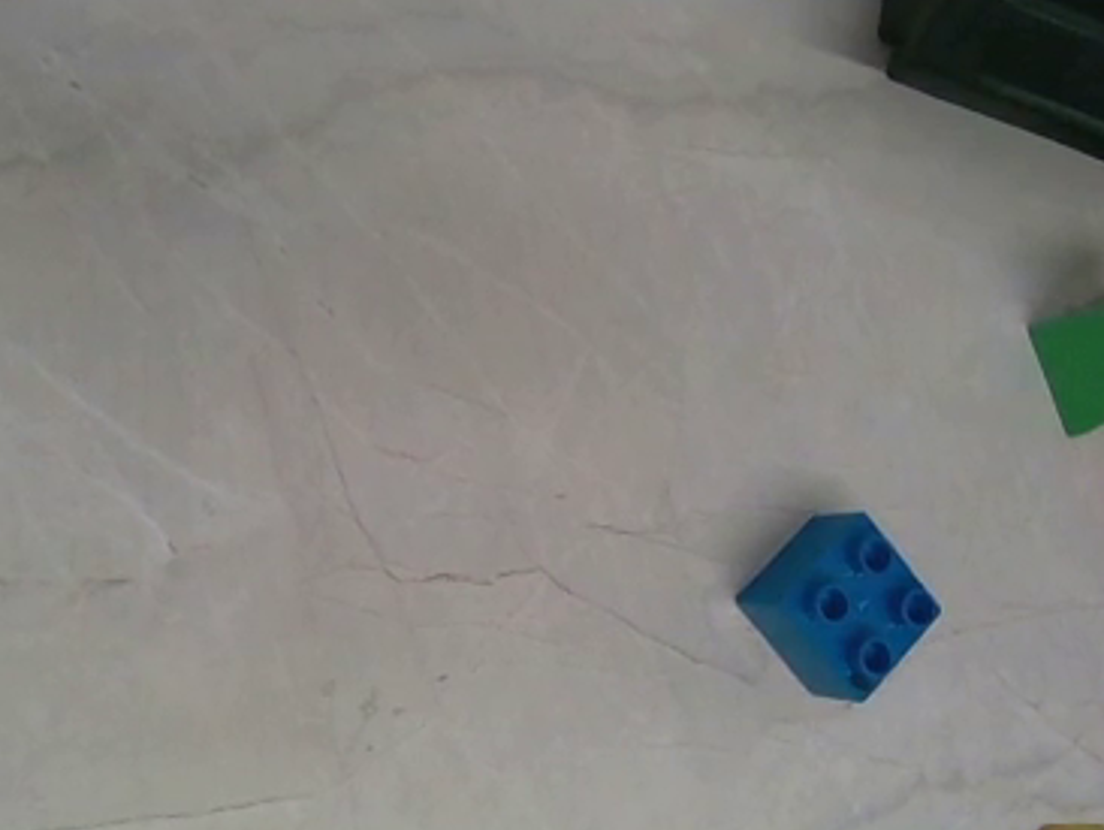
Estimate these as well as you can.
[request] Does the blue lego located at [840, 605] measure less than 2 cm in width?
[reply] no
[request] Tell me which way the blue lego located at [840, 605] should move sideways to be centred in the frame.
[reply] left
